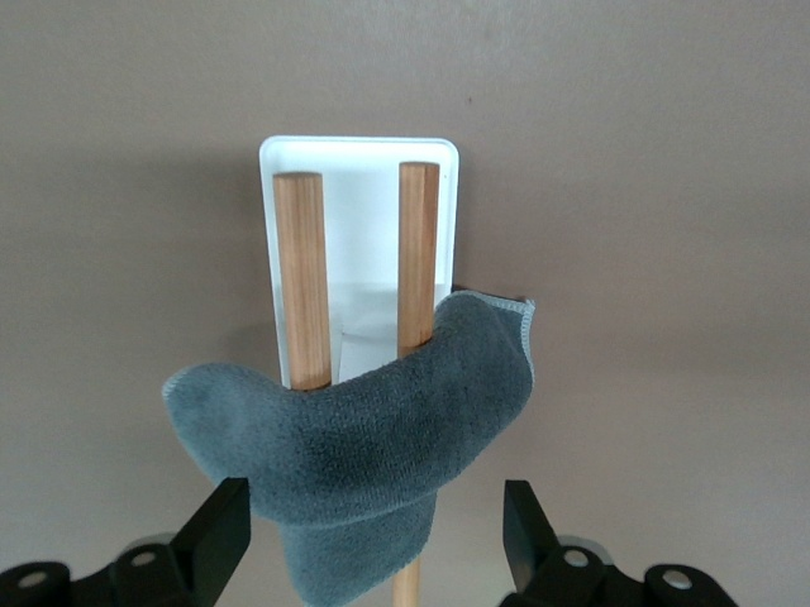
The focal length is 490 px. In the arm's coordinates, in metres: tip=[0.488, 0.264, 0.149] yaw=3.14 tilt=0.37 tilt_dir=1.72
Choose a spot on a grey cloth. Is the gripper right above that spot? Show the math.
Grey cloth: at (344, 462)
Going straight down, the gripper lands at: (377, 462)
Error right in the picture ≈ -0.012 m
Error up in the picture ≈ 0.004 m
Picture right, in the arm's axes = (cos(yaw), sin(yaw)) = (cos(3.14), sin(3.14)) = (-1.000, 0.002)
Picture up, in the arm's axes = (-sin(yaw), cos(yaw)) = (-0.002, -1.000)
Move = error right · picture right + error up · picture up = -0.012 · (-1.000, 0.002) + 0.004 · (-0.002, -1.000) = (0.012, -0.004) m
New position = tip + move = (0.488, 0.264) + (0.012, -0.004) = (0.500, 0.260) m
Length of the move = √(0.012² + (-0.004)²) = 0.013 m
Lined up (within 0.02 m)? 0.013 < 0.02, so yes
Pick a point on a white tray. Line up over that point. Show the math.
White tray: at (358, 167)
Going straight down, the gripper lands at: (377, 462)
Error right in the picture ≈ -0.005 m
Error up in the picture ≈ 0.081 m
Picture right, in the arm's axes = (cos(yaw), sin(yaw)) = (cos(3.14), sin(3.14)) = (-1.000, 0.002)
Picture up, in the arm's axes = (-sin(yaw), cos(yaw)) = (-0.002, -1.000)
Move = error right · picture right + error up · picture up = -0.005 · (-1.000, 0.002) + 0.081 · (-0.002, -1.000) = (0.005, -0.081) m
New position = tip + move = (0.488, 0.264) + (0.005, -0.081) = (0.493, 0.183) m
Length of the move = √(0.005² + (-0.081)²) = 0.081 m
Lined up already (within 0.02 m)? 0.081 ≥ 0.02, so no
